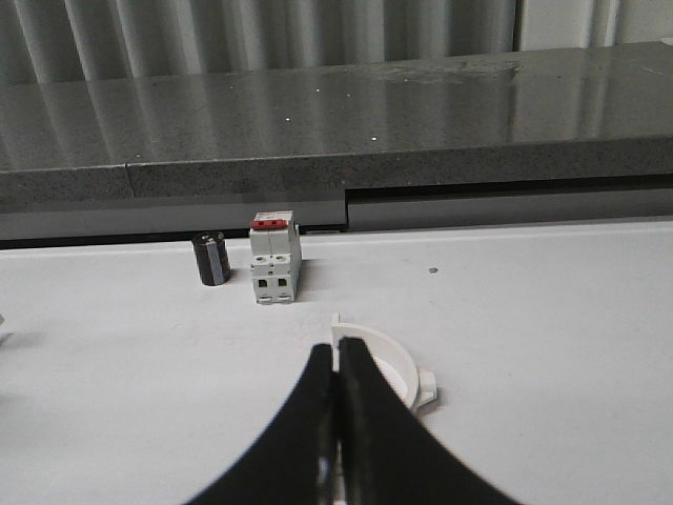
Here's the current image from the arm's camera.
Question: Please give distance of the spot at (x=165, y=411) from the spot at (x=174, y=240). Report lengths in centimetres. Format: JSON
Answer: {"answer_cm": 28.6}

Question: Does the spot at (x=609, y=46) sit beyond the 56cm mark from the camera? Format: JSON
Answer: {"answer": true}

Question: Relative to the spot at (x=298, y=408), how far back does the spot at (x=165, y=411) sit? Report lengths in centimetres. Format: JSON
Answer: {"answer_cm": 27.6}

